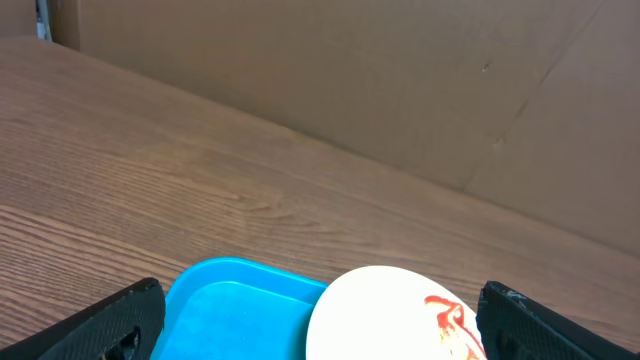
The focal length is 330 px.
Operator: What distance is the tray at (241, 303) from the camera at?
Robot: 27.4 cm
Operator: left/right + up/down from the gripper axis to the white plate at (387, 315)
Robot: right by 6.1 cm and down by 17.2 cm
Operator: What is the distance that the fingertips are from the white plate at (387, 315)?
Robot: 23.2 cm
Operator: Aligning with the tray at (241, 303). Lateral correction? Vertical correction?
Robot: left by 6.8 cm and down by 14.2 cm
